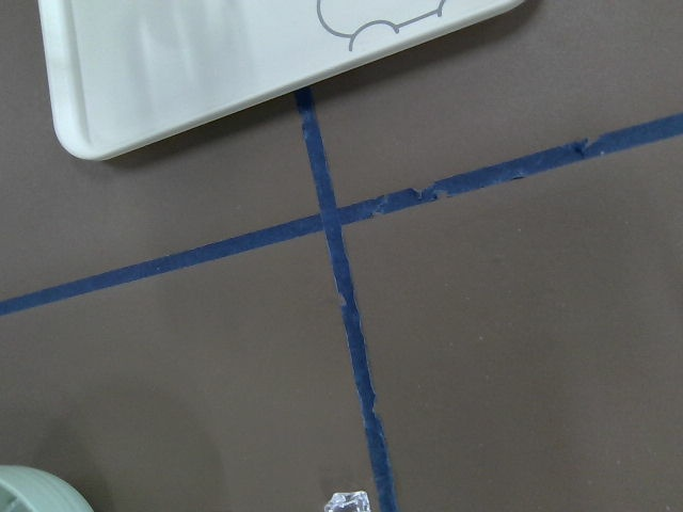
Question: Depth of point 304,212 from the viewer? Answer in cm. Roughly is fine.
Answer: About 28 centimetres

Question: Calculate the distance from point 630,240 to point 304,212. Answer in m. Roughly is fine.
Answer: About 0.16 metres

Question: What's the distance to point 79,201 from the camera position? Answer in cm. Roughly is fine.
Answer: About 33 centimetres

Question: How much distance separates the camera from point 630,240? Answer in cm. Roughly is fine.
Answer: About 23 centimetres

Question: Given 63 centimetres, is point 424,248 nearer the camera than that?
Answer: Yes

